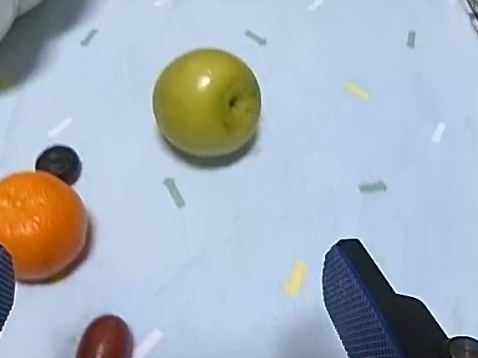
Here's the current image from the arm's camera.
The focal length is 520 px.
Q1. Would turning the camera right swing it toward or away from the white scalloped bowl @ column 1, row 17?
A1. away from

Q2. Which one, the red grape tomato @ column 101, row 356 or the green apple, is not the rightmost of the two?
A2. the red grape tomato

Q3. To pan the camera from the green apple toward the red grape tomato @ column 101, row 356, which way should it not turn, left or right?
A3. right

